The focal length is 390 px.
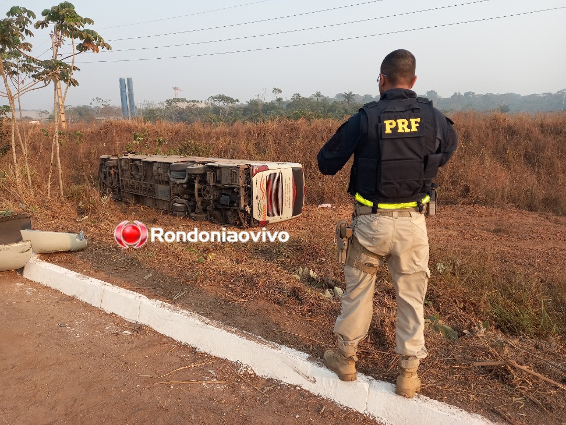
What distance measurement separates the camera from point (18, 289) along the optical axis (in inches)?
171

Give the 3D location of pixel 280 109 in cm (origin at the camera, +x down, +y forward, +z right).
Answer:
(-818, 3102, -23)

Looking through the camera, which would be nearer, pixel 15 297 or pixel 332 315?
pixel 332 315

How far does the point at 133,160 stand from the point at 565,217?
33.2 ft

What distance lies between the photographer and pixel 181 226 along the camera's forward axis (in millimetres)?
7645

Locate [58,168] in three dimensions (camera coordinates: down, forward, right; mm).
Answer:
(-922, 8227, -4721)

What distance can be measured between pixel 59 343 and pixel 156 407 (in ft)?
4.26

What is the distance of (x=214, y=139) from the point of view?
50.0 feet

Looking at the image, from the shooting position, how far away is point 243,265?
4902mm

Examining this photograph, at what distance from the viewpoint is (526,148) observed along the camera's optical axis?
11.8 m

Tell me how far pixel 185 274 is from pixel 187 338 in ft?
4.44

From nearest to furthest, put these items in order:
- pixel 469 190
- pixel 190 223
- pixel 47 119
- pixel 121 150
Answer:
pixel 190 223 < pixel 469 190 < pixel 121 150 < pixel 47 119

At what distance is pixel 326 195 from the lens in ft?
34.6

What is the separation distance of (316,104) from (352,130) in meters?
29.3

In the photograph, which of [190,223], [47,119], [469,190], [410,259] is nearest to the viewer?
[410,259]

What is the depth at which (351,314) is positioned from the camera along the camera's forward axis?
7.81ft

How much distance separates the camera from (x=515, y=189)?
10070 mm

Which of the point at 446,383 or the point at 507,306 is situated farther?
the point at 507,306

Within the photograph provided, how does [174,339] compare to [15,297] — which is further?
[15,297]

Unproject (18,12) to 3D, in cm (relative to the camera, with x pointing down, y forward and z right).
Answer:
(-344, 673, -456)

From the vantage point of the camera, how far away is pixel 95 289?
3902mm

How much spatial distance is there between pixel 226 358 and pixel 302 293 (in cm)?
109

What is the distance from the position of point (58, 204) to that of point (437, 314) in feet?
24.2
